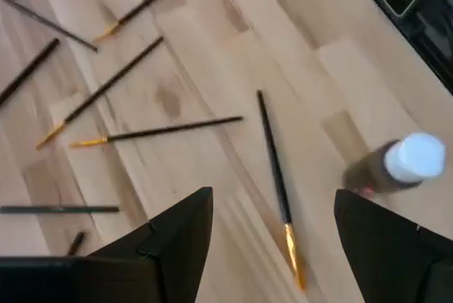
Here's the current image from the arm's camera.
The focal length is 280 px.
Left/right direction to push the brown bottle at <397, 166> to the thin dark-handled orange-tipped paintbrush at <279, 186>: left.
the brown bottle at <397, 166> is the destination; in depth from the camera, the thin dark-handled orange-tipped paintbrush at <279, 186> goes closer
